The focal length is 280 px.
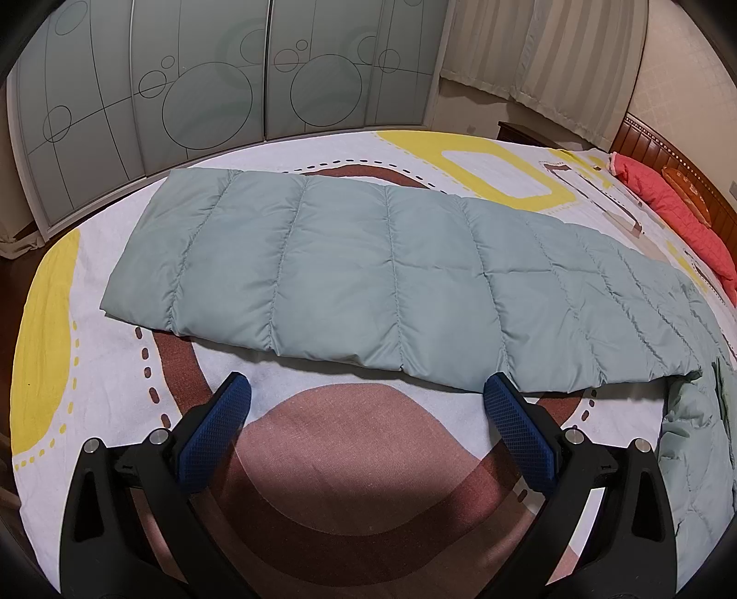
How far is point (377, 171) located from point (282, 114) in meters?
1.614

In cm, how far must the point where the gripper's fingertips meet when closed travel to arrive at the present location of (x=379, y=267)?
5.0

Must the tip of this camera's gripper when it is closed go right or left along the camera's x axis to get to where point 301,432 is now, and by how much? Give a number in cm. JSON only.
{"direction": "left", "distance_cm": 2.4}

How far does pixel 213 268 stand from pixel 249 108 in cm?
164.8

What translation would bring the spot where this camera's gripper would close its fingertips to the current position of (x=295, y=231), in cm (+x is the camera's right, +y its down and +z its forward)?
(-3.8, -7.0, 1.0)

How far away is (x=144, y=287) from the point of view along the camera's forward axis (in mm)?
109

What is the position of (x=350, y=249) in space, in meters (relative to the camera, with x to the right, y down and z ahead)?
(-0.009, -0.024, 0.136)

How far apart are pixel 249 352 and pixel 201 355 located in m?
0.022

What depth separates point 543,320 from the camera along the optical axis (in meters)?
0.124

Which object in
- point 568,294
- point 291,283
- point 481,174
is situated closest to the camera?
point 291,283

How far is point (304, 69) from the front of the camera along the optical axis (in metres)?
1.210

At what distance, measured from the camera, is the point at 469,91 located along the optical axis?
62.94 inches

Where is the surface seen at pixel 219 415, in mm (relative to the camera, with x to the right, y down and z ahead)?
(-49, 38, 78)

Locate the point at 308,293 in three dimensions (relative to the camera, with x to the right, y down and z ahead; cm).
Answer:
(-2.5, -0.3, 11.5)

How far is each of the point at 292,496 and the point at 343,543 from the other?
24 mm

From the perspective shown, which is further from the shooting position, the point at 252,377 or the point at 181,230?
the point at 181,230

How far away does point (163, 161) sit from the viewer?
44.65 inches

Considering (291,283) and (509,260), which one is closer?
(291,283)

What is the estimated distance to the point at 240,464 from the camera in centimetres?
7.9

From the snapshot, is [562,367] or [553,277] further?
[553,277]

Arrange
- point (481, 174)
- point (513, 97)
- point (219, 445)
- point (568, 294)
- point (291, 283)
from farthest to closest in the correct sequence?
1. point (513, 97)
2. point (481, 174)
3. point (568, 294)
4. point (291, 283)
5. point (219, 445)

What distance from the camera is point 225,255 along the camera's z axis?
12.4 cm

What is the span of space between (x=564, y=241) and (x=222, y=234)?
0.230 metres

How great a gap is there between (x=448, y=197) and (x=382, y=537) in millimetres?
200

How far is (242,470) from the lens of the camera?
0.078 m

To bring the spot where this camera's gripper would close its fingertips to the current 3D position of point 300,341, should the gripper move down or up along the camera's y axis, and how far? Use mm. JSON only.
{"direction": "up", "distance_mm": 19}

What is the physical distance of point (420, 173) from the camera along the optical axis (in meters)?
0.233
